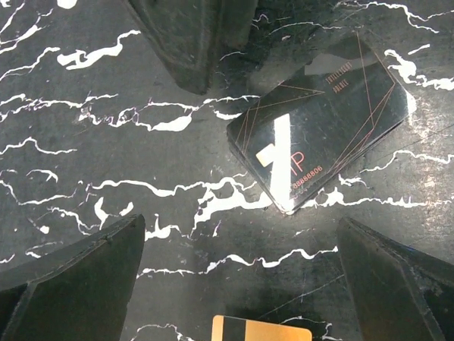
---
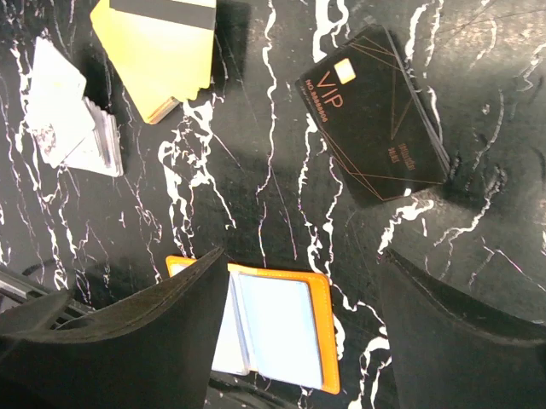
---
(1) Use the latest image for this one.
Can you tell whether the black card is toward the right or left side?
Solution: right
